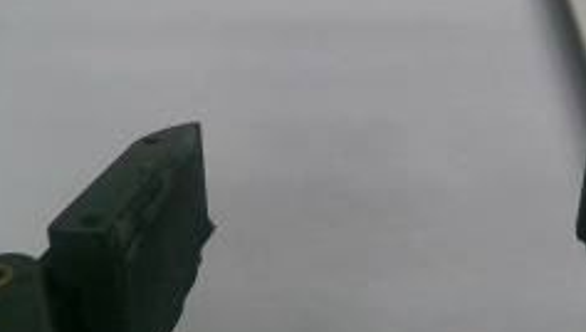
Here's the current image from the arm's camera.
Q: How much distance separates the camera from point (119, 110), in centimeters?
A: 16.8 cm
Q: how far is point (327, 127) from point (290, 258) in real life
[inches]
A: 1.7 in
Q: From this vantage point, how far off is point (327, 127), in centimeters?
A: 16.4 cm
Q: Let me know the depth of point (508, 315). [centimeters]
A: 13.7 cm
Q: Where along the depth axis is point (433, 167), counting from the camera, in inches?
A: 6.2 in
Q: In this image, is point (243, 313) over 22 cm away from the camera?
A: No
